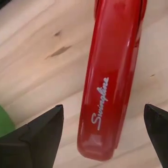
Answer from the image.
shift to point the gripper at the stapler at [110, 84] - 0.3 cm to the right, 2.1 cm up
lens-to-stapler at [110, 84] distance - 10.1 cm
